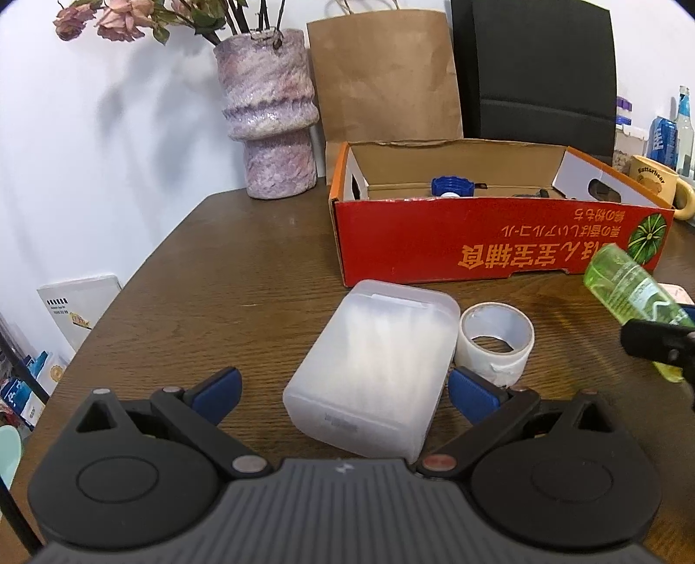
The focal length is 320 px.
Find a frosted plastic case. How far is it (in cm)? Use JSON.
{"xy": [365, 390], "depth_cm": 12.6}
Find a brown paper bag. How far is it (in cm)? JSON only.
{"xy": [385, 73], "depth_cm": 37.5}
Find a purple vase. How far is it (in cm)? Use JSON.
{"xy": [269, 110], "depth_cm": 35.5}
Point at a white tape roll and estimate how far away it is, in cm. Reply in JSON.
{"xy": [495, 320], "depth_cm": 18.0}
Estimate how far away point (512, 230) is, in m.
0.208
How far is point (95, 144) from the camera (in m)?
0.469
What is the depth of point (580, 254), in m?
0.217
